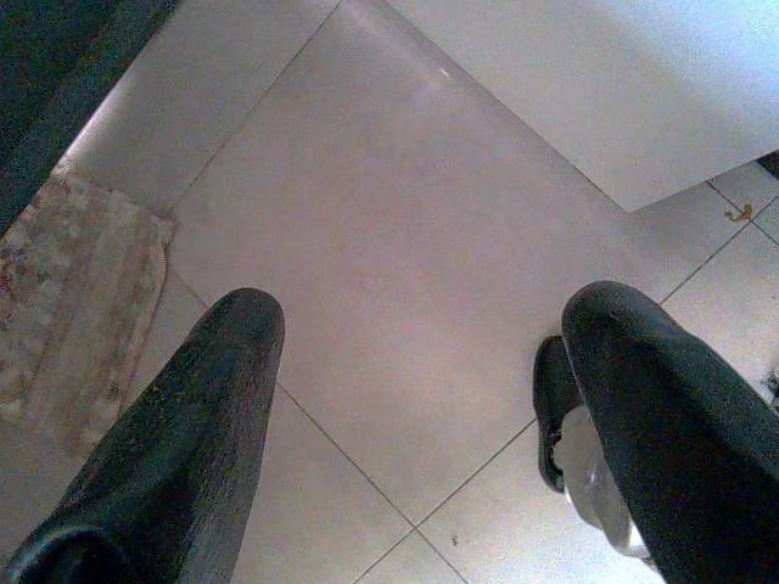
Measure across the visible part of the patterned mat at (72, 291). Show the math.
Actual span ≈ 35.7 cm
Edge pixels: (29, 426), (105, 189)
Apparent span = √((105 - 29)² + (426 - 189)²) = 249 px
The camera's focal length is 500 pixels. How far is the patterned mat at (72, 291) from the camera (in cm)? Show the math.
Depth = focal length × actual span / apparent span = 500 × 35.7 / 249 = 71.7 cm
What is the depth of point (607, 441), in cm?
8.7
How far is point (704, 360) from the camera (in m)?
0.07
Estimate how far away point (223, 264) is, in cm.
70.6
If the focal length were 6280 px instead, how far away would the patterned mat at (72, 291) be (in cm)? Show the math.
Depth = focal length × actual span / apparent span = 6280 × 35.7 / 249 = 900.4 cm
